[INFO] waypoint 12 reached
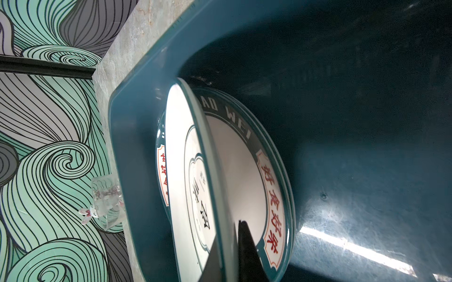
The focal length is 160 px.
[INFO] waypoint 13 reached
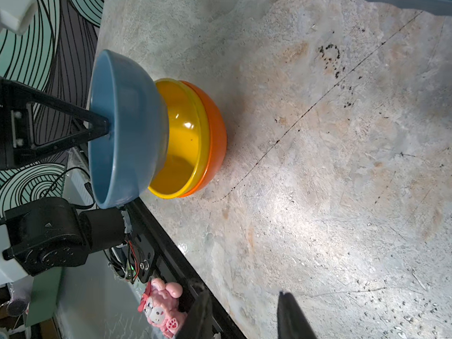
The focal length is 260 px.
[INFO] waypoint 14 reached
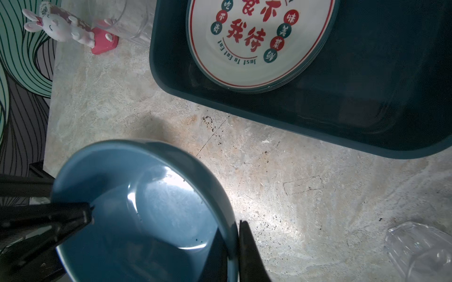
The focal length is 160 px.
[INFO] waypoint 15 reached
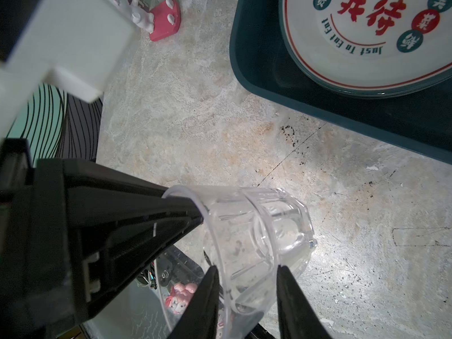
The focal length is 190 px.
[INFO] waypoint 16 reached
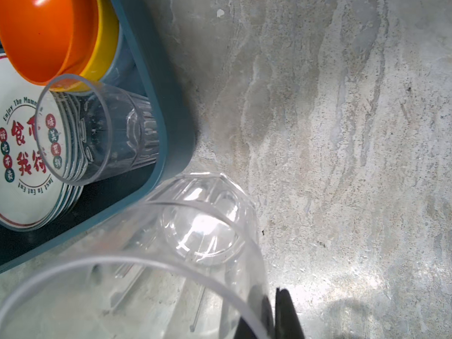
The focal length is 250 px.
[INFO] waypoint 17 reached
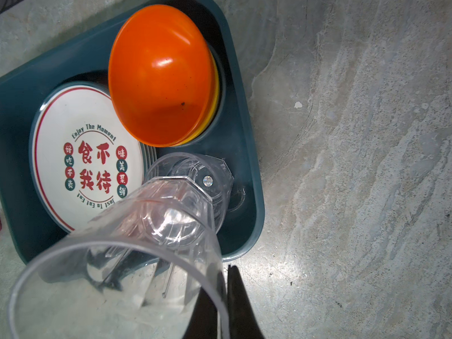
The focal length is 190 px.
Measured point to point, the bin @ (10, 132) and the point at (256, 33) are 0.365 m apart.
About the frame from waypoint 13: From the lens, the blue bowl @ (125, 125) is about 0.183 m away.
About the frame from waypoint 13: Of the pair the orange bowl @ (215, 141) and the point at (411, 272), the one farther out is the orange bowl @ (215, 141).
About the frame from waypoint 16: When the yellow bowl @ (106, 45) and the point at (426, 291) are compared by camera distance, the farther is the yellow bowl @ (106, 45).
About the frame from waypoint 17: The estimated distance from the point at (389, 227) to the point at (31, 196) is 0.484 m.
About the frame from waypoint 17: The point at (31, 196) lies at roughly 0.280 m from the camera.
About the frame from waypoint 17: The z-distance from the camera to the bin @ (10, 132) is 0.267 m.
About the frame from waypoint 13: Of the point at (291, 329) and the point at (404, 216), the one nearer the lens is the point at (291, 329).
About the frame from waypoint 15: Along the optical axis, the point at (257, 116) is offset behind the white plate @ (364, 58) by 0.105 m.
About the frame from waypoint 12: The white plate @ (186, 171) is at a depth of 0.167 m.
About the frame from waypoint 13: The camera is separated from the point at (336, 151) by 0.211 m.
